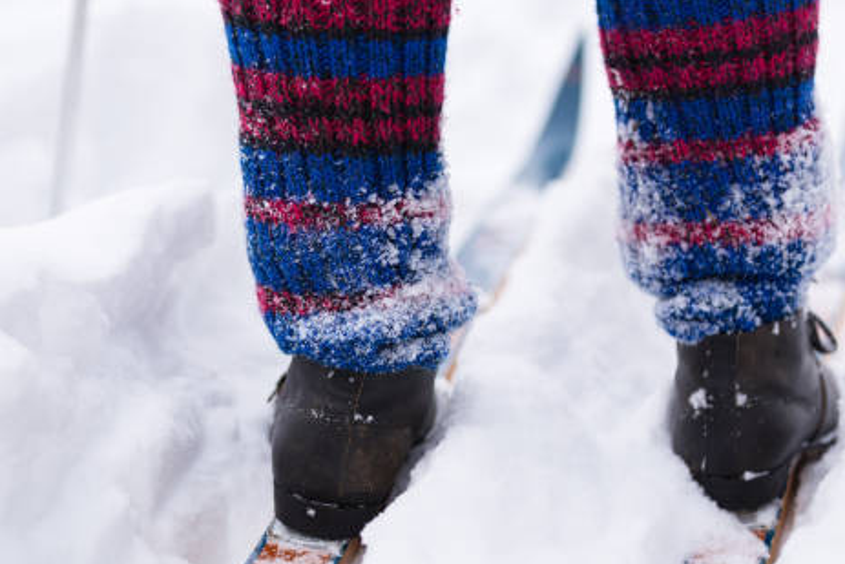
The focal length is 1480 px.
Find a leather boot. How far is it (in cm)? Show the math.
Location: (754, 407)
Edges: (705, 491), (811, 314)
Apparent span = sqrt((811 - 705)^2 + (491 - 314)^2) = 206 px
True span: about 11.5 cm
Depth = focal length * true span / apparent span = 1480 * 11.5 / 206 = 82.6 cm
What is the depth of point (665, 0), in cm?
74.4
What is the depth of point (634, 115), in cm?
78.4
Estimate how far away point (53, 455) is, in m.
0.78
